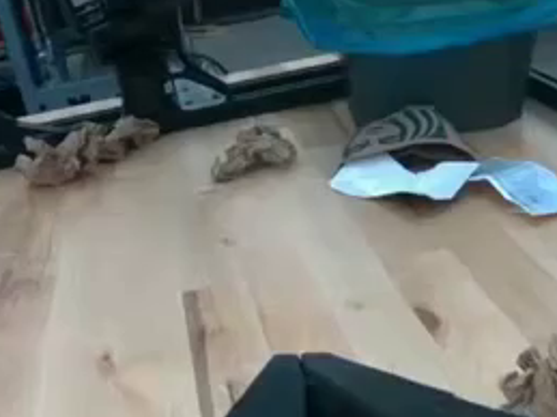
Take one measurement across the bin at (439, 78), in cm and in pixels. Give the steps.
Actual span ≈ 15.6 cm
Edge pixels: (349, 100), (528, 79)
Span in the image = √((528 − 349)² + (100 − 79)²) = 180 px
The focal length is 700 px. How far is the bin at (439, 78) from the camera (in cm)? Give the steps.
Depth = focal length × actual span / span in the image = 700 × 15.6 / 180 = 60.7 cm
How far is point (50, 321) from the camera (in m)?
0.463
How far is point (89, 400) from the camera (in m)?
0.386
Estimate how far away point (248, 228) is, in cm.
53.3
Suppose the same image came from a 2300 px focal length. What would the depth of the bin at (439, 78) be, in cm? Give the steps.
Depth = focal length × actual span / span in the image = 2300 × 15.6 / 180 = 199.3 cm
